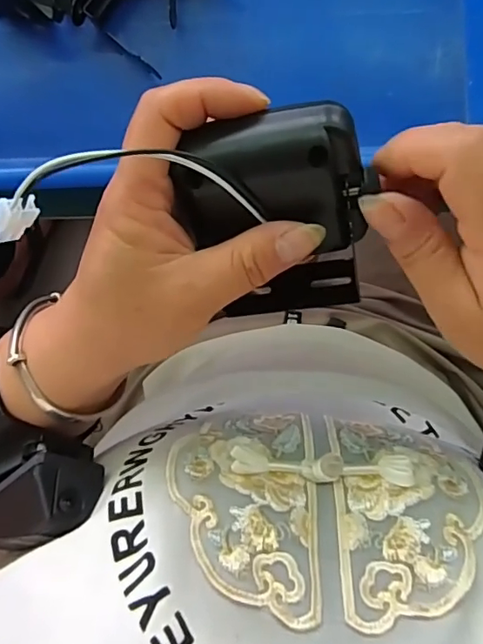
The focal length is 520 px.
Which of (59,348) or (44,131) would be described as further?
(44,131)

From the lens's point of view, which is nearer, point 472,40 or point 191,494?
point 191,494

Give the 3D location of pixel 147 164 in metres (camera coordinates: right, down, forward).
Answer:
(-0.034, -0.058, 0.181)

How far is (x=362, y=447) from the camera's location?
0.254 m

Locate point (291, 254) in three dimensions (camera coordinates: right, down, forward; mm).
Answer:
(19, -26, 194)

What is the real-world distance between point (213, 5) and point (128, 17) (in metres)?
0.049

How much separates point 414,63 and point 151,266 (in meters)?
0.194

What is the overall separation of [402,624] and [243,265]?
137mm

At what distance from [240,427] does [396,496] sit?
0.076 m

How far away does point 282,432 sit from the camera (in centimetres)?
26.4

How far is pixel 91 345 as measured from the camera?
209mm

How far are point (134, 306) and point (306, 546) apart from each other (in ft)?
0.375

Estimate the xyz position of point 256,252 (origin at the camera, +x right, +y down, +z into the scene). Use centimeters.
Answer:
(0.5, -2.7, 19.1)

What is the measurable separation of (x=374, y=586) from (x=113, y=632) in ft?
0.308

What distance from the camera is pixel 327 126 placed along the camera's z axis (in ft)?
0.564

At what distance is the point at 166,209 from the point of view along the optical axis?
0.190 meters

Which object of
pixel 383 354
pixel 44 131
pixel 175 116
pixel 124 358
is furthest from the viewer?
pixel 383 354

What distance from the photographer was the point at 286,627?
203 mm

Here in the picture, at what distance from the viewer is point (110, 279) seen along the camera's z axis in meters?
0.192

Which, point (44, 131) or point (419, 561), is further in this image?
point (44, 131)

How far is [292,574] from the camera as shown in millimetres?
213

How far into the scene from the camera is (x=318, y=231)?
0.625 feet

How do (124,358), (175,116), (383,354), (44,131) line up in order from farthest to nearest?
(383,354), (44,131), (124,358), (175,116)
